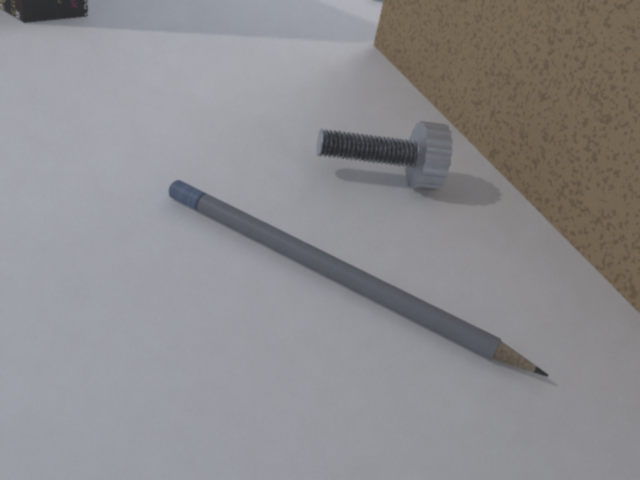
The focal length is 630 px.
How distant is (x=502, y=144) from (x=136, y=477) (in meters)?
0.231

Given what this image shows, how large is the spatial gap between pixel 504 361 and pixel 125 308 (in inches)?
4.47

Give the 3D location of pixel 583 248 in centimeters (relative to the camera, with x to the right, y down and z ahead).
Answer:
(10.6, 0.3, 25.6)

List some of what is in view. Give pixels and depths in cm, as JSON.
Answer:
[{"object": "pen", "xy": [352, 277], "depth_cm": 20.6}]

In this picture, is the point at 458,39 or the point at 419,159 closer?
the point at 419,159

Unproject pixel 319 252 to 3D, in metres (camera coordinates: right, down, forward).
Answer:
(0.000, 0.004, 0.212)

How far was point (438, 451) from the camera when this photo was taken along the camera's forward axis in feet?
0.532

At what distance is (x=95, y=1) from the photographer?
0.410m

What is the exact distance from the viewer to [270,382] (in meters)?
0.171

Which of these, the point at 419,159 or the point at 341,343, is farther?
the point at 419,159

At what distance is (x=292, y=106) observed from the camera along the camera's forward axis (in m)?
0.328

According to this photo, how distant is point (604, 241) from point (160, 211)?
16.9 cm

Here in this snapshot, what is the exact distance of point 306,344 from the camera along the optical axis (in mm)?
186

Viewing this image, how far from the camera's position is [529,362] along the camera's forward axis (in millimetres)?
189

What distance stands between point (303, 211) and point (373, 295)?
56 millimetres

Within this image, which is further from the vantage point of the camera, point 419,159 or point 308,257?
point 419,159

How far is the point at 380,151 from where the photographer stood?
0.868 ft

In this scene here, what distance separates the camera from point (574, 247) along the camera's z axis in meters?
0.261
